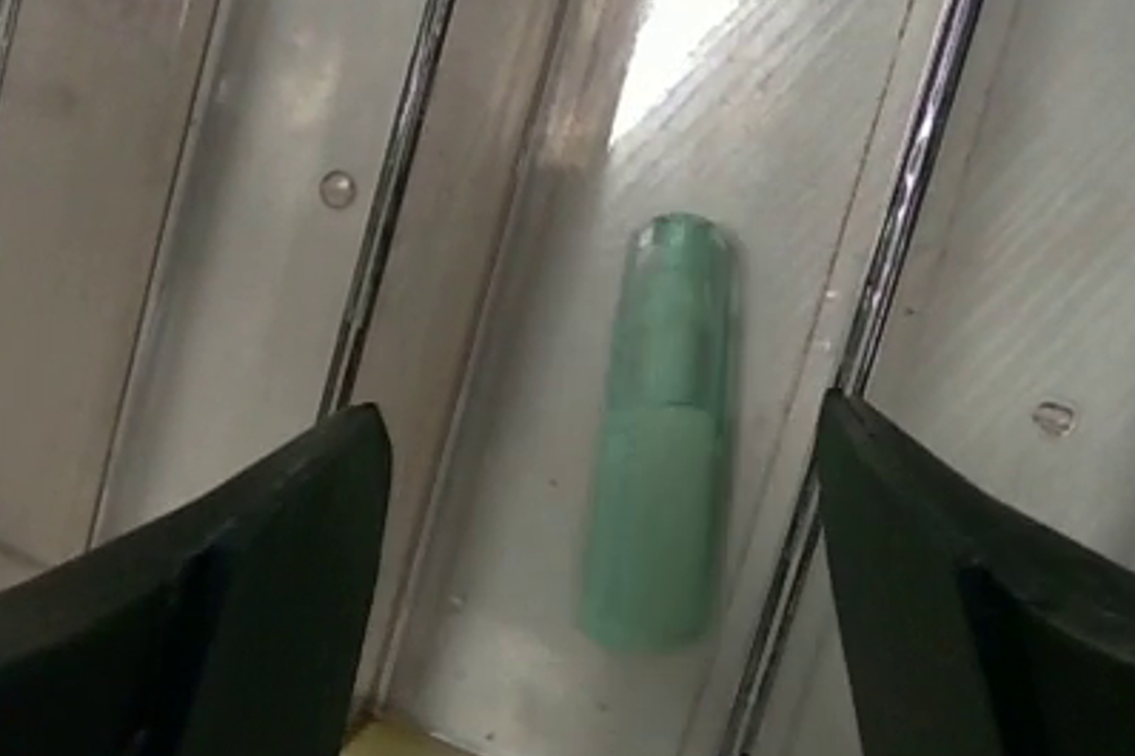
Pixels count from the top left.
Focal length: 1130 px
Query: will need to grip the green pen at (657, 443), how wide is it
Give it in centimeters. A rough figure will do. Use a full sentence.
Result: Edge to edge, the green pen at (657, 443) spans 3cm.
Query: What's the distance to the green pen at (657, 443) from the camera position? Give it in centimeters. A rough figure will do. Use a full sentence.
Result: The camera sees the green pen at (657, 443) at a depth of 23cm.
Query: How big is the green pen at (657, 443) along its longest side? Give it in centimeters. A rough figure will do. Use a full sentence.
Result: In real life, the green pen at (657, 443) is about 9cm long.
